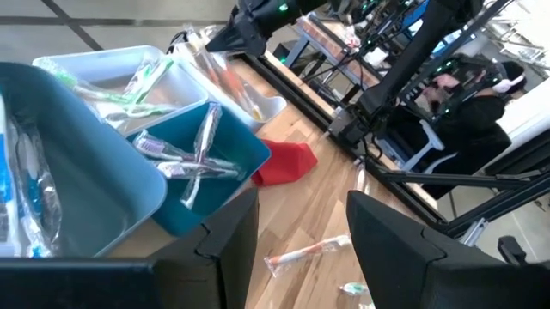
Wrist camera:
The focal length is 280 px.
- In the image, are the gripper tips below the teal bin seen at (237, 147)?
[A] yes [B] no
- A
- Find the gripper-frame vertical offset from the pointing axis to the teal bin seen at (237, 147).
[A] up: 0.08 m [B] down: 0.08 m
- B
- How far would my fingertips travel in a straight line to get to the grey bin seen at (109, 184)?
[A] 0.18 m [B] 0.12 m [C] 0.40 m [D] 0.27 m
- D
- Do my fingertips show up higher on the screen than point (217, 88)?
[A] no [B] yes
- A
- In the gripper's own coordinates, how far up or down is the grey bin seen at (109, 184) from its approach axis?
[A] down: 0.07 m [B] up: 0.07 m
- A
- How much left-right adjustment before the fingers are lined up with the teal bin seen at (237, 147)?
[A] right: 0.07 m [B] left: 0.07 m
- B
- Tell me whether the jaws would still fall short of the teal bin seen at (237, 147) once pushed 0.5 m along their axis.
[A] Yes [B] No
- B
